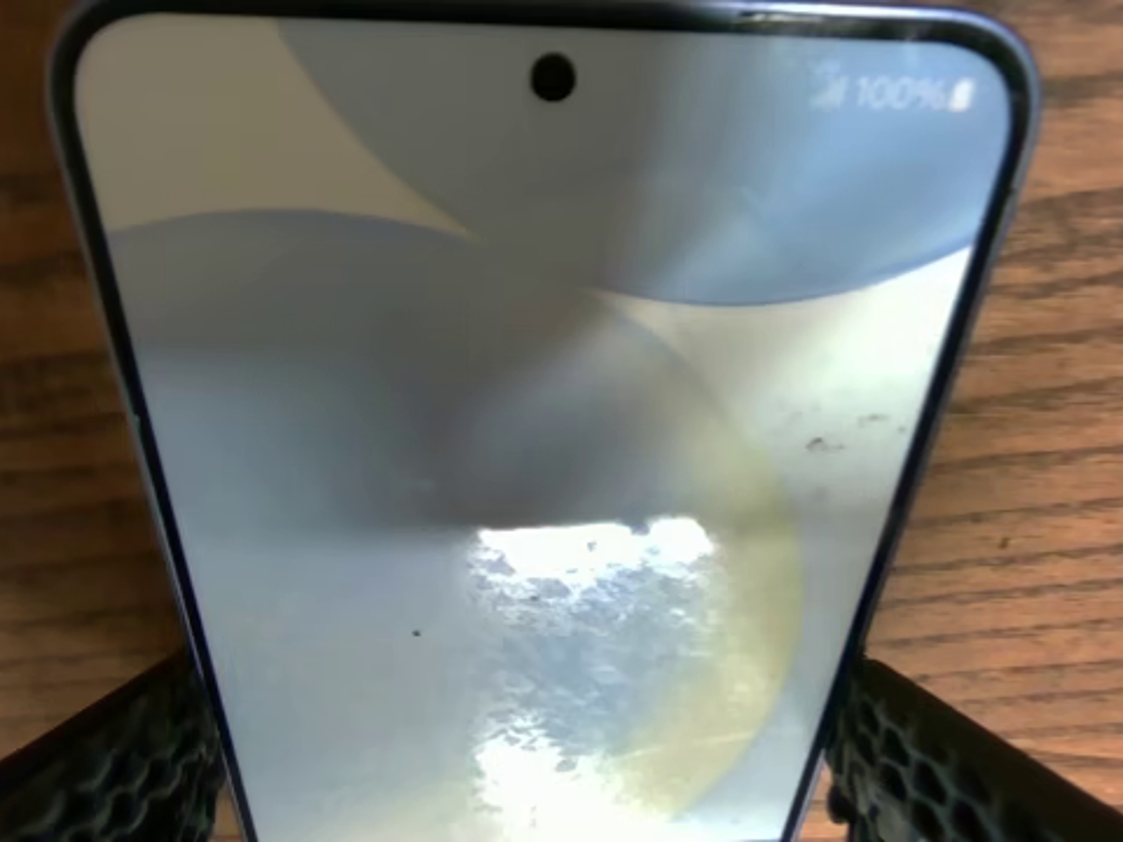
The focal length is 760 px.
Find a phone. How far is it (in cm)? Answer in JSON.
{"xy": [543, 256], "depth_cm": 6.3}
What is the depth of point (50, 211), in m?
0.067
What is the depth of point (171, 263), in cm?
6.2
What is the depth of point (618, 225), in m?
0.062
